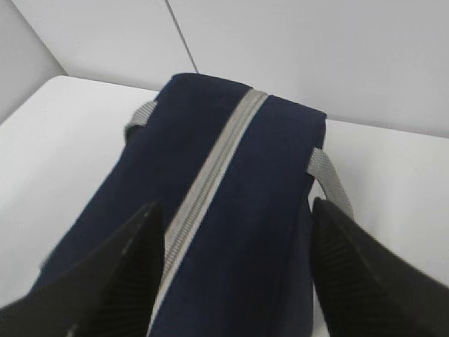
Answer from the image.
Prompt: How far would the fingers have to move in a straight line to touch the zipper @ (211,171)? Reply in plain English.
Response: It measures 101 mm.

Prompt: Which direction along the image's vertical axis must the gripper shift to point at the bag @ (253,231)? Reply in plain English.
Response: Looks like down.

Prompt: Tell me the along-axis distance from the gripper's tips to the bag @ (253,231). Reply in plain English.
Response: Around 60 mm to go.

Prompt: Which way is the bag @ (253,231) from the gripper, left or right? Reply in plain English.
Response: Right, as far as I can tell.

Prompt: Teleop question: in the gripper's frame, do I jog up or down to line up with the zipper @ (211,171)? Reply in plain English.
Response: It's down in the gripper's frame.

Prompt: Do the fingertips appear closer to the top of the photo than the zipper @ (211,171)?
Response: No.

